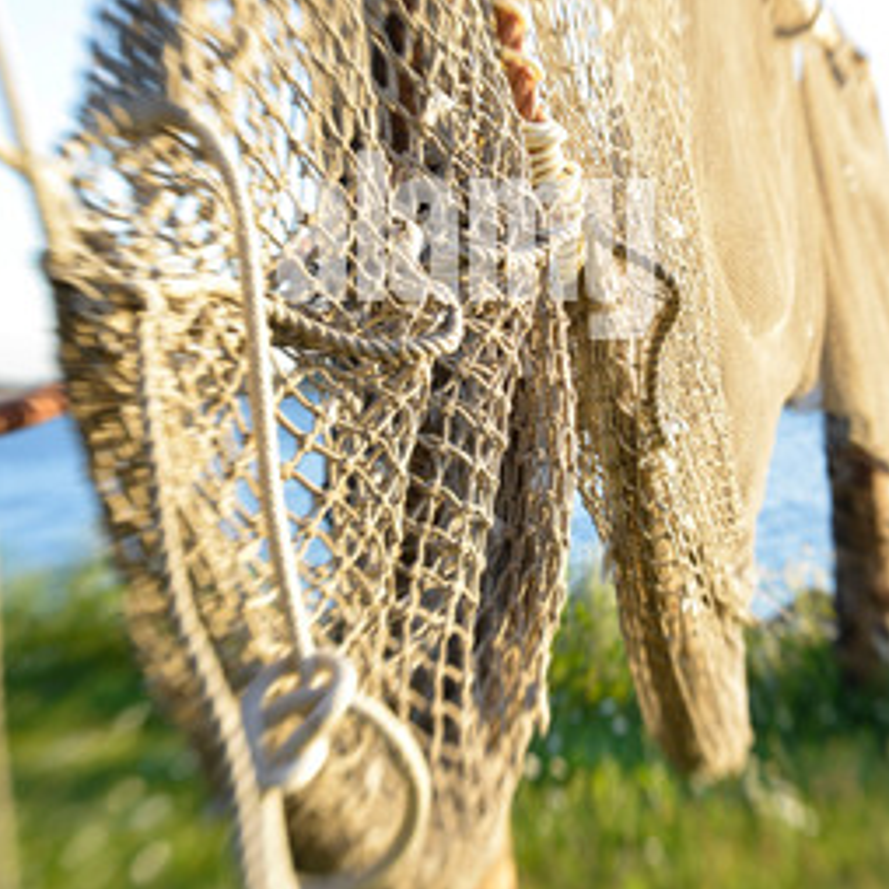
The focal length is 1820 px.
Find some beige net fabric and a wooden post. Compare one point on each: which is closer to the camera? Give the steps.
Beige net fabric: at (869, 278), depth ≈ 278.2 cm
Wooden post: at (862, 558), depth ≈ 325.4 cm
Depths: 278.2 < 325.4
Answer: beige net fabric
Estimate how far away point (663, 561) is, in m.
1.873
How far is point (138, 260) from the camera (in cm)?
129.5
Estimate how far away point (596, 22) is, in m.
1.760
